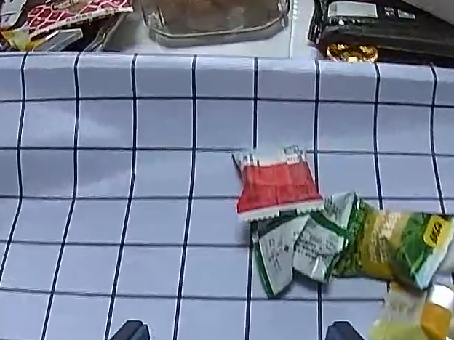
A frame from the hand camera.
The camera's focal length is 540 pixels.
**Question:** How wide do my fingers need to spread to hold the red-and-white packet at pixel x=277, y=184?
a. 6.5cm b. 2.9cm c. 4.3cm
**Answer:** c

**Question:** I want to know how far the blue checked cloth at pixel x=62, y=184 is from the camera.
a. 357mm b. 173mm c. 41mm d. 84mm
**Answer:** a

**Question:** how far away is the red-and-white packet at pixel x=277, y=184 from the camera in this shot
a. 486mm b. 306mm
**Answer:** b

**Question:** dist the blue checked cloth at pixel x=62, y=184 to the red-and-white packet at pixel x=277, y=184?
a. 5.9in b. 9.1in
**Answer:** a

